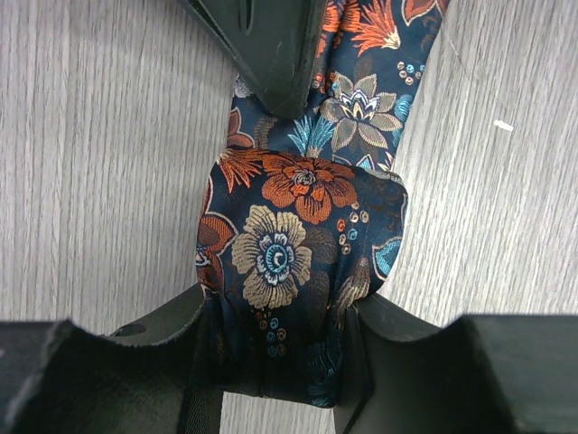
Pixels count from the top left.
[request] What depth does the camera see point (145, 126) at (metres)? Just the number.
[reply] 0.151
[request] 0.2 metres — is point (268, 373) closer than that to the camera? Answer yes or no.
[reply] yes
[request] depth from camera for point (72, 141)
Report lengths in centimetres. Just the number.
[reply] 15.2
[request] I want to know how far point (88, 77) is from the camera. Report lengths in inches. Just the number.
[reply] 5.8
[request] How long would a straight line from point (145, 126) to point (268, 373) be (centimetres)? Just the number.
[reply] 11.2
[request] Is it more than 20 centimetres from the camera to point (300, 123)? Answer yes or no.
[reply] no
